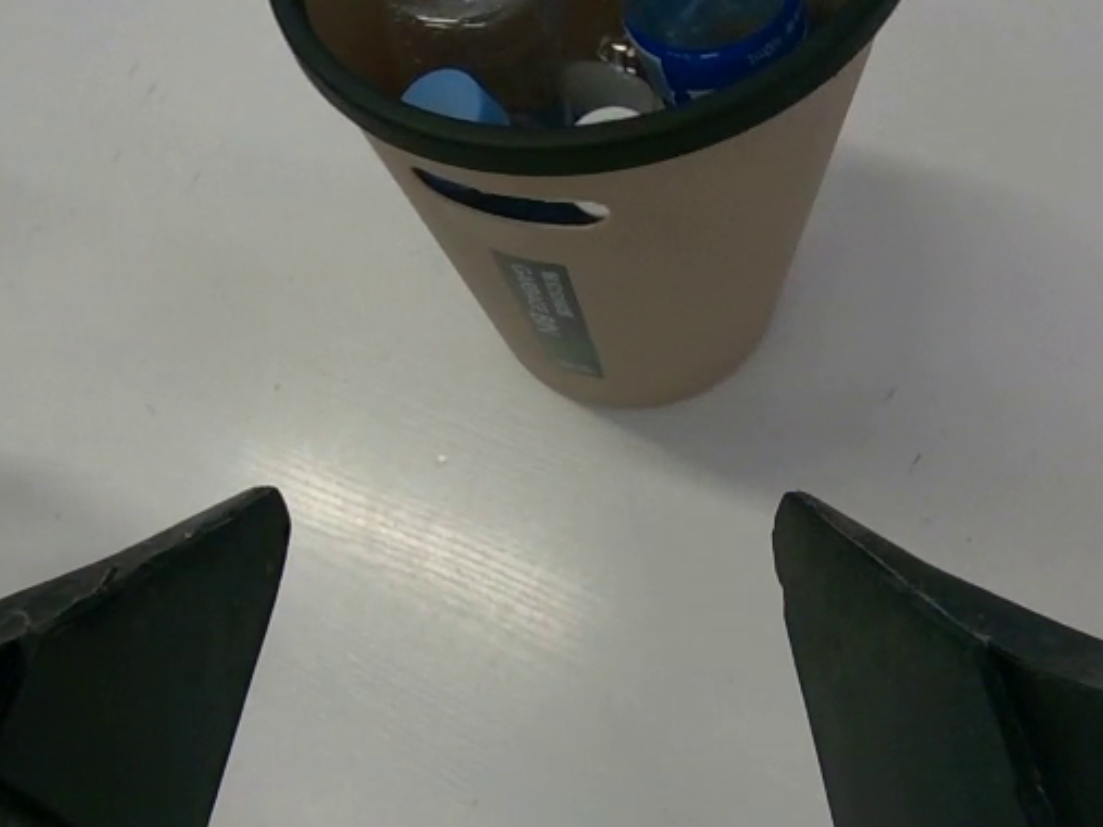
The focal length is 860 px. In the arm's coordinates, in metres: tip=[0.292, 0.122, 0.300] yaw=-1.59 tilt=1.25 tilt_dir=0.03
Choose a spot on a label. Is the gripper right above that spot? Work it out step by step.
Label: pixel (542, 286)
Spot straight below the gripper: (637, 657)
Gap right in the picture ≈ -0.019 m
Gap up in the picture ≈ 0.113 m
Picture right, in the arm's axes = (cos(yaw), sin(yaw)) = (cos(-1.59), sin(-1.59)) = (-0.019, -1.000)
Picture up, in the arm's axes = (-sin(yaw), cos(yaw)) = (1.000, -0.019)
Move = gap right × picture right + gap up × picture up = -0.019 × (-0.019, -1.000) + 0.113 × (1.000, -0.019) = (0.113, 0.017) m
Goal = tip + move = (0.292, 0.122) + (0.113, 0.017) = (0.405, 0.139) m
Distance to move = √(0.113² + 0.017²) = 0.114 m
Lined up (within 0.02 m)? 0.114 ≥ 0.02, so no
